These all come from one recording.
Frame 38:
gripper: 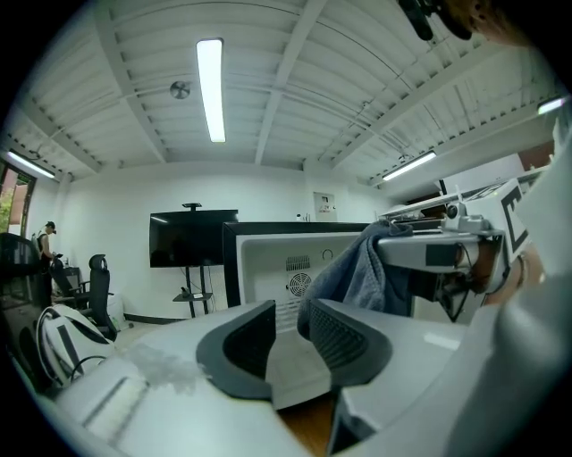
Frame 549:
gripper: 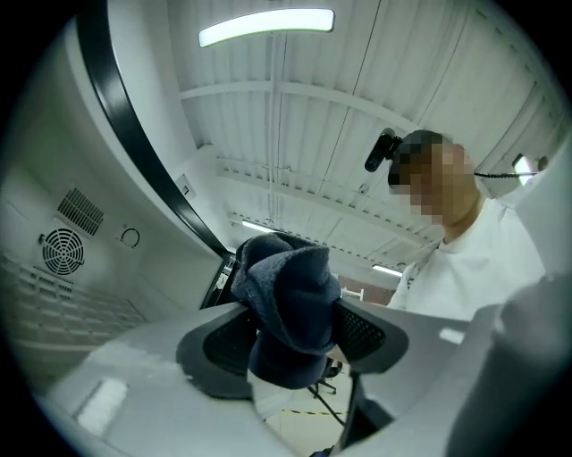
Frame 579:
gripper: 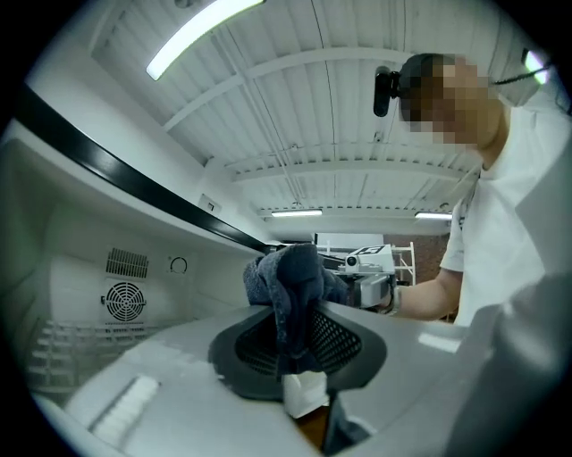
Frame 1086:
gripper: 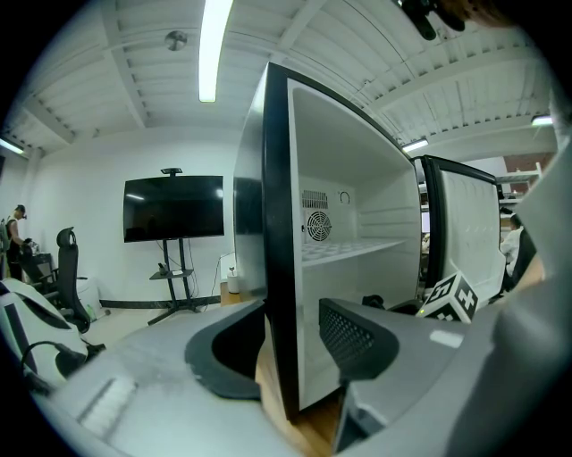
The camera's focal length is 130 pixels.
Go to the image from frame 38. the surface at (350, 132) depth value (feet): 6
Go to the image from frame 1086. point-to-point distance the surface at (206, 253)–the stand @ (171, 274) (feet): 2
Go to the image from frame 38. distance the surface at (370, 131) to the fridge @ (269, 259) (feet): 8
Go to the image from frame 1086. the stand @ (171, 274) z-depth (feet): 4
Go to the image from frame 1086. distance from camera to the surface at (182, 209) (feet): 4
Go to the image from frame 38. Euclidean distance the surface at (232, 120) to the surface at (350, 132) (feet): 6
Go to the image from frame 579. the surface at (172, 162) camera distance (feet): 5
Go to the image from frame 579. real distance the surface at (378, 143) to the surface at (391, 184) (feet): 3
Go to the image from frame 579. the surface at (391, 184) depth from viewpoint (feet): 7
